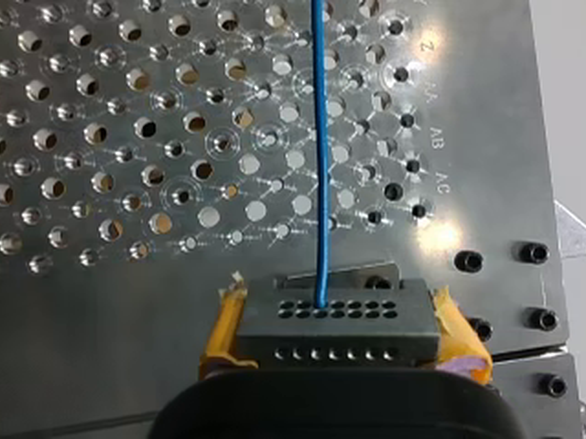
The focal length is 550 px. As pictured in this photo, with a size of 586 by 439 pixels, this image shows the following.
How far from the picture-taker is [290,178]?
9.31 inches

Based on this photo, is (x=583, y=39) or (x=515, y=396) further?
(x=583, y=39)

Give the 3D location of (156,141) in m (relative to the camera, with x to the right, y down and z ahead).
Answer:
(-0.056, -0.032, 0.234)

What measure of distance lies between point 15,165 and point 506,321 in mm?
218

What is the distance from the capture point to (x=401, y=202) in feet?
0.78

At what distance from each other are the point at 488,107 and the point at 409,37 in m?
0.05

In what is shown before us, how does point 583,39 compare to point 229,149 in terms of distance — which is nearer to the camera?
point 229,149

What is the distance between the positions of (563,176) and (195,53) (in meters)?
0.18

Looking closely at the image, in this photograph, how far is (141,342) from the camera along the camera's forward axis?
0.23m

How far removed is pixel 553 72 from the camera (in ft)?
0.86

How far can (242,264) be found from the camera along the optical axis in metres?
0.24

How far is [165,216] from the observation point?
0.23m

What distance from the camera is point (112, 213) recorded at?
234mm

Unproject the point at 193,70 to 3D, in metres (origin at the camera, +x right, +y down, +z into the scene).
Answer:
(-0.041, -0.062, 0.236)

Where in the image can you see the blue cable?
(321,154)

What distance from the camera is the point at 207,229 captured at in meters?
0.23

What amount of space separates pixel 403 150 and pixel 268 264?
7.7 centimetres

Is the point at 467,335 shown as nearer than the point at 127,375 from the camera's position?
Yes

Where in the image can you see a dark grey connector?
[339,337]
